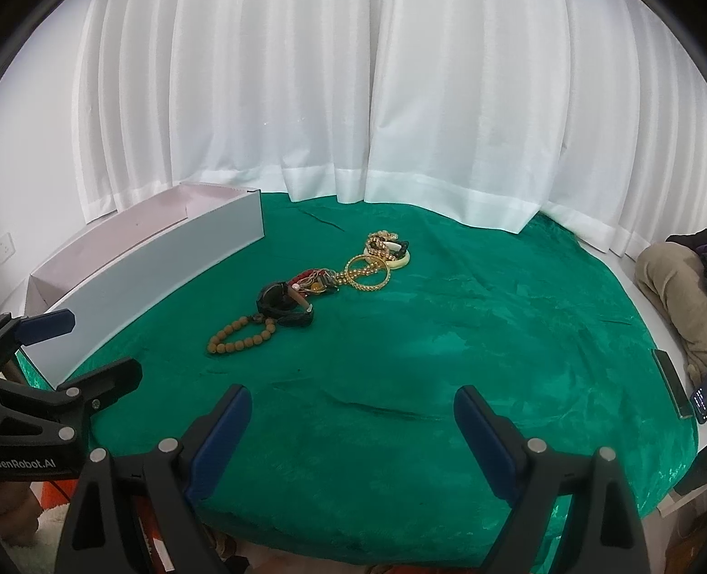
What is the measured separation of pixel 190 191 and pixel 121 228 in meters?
0.20

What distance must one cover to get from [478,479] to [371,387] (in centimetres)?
13.8

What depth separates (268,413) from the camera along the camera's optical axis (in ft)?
0.75

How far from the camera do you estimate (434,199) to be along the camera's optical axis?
662mm

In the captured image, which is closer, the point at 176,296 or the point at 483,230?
the point at 176,296

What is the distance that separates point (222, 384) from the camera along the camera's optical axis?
9.83 inches

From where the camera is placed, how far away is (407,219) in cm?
60.4

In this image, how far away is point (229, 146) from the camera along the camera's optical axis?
683mm

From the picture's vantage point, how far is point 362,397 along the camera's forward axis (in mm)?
250

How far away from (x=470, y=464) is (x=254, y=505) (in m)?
0.18

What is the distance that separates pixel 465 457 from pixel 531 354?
173 millimetres

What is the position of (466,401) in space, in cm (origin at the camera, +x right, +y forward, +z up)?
(4.1, 9.0, -4.1)

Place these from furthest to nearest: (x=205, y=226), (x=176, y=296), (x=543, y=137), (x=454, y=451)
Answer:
(x=543, y=137) → (x=205, y=226) → (x=176, y=296) → (x=454, y=451)

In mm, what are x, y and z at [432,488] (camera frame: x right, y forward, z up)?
(64, 174, -161)

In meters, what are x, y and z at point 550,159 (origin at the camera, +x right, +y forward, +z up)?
(0.481, 0.509, 0.324)

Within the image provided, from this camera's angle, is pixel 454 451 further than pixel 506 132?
No

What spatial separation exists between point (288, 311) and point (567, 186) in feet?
2.65

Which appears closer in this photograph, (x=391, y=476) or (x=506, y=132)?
(x=391, y=476)

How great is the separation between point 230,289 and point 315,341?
0.17m

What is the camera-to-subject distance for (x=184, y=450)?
5.9 centimetres

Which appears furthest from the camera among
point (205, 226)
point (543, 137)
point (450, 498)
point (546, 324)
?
point (543, 137)

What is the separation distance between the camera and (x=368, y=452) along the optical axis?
0.20 m

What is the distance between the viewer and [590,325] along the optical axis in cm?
33.0
